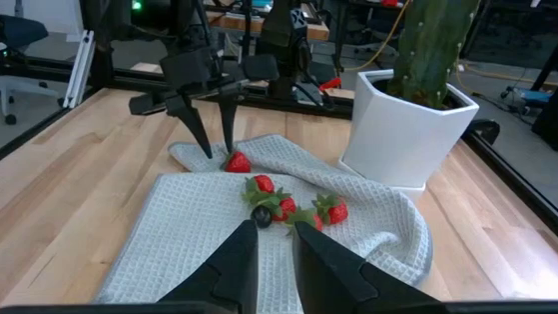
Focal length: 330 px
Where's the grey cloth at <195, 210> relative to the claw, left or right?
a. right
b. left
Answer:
b. left
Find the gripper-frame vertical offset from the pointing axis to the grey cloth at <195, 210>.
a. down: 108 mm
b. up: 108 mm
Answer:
a. down: 108 mm
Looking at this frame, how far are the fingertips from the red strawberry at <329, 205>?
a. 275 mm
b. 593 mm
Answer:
a. 275 mm
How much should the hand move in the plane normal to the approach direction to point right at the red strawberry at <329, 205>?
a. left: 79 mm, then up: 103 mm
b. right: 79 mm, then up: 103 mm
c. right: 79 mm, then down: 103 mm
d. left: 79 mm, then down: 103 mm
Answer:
c. right: 79 mm, then down: 103 mm
